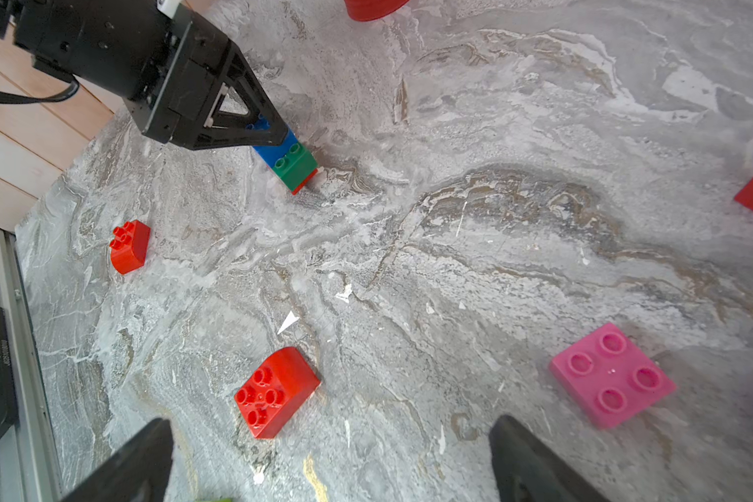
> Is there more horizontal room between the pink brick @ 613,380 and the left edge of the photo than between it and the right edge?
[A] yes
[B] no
[A]
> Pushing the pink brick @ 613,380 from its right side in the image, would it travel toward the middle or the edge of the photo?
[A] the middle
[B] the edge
[A]
